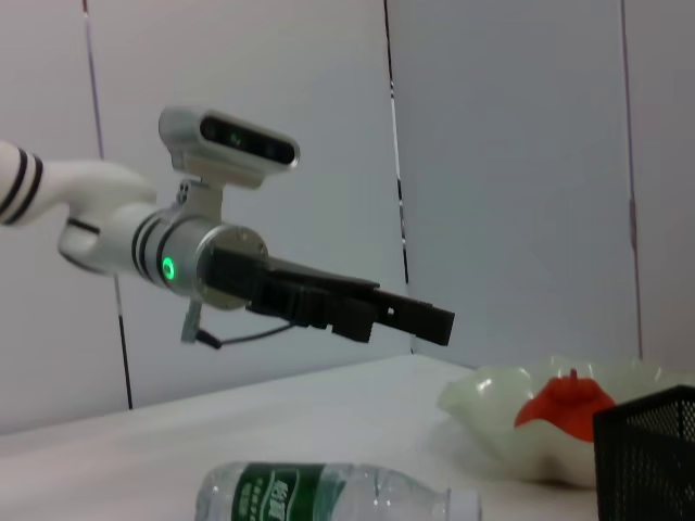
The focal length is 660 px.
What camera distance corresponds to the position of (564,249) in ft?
2.293

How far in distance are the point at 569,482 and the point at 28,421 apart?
0.630 m

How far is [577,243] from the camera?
68.3 centimetres

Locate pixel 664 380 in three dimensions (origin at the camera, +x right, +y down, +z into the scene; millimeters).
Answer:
(272, 104, 583)

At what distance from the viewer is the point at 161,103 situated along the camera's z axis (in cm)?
84.5

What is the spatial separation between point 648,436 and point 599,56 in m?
0.442

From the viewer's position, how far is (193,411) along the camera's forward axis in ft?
2.578

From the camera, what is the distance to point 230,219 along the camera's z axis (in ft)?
2.894

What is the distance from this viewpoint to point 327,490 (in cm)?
39.7

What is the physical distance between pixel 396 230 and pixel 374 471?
59.0cm

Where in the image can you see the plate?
(510, 418)

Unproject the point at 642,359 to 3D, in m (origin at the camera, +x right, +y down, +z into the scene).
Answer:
(0.271, 0.092, 0.627)

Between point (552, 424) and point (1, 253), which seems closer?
point (552, 424)

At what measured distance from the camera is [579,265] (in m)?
0.683

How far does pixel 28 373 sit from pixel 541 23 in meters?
0.708

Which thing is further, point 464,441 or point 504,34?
point 504,34

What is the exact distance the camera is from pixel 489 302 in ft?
2.684

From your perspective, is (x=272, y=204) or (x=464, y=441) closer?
(x=464, y=441)
